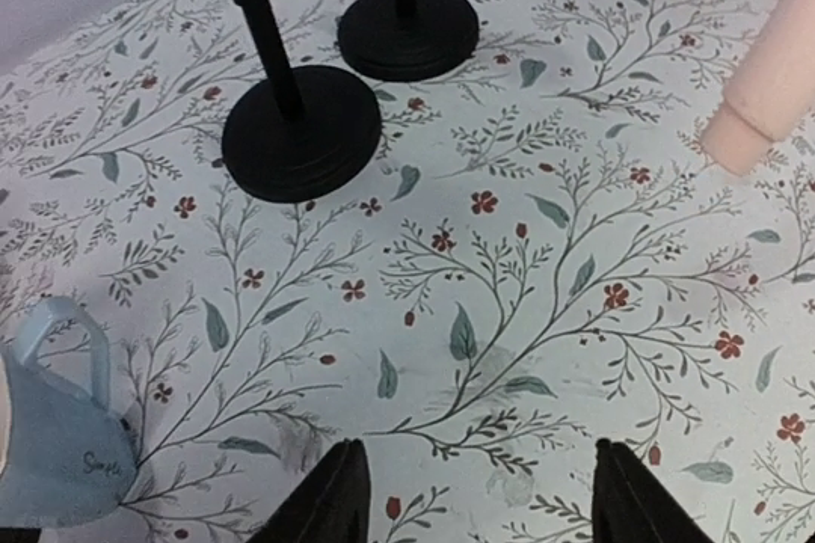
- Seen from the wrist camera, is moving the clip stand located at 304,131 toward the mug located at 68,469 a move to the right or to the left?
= left
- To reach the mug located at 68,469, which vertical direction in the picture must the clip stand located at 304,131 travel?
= down
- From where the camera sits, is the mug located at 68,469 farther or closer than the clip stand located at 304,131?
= closer
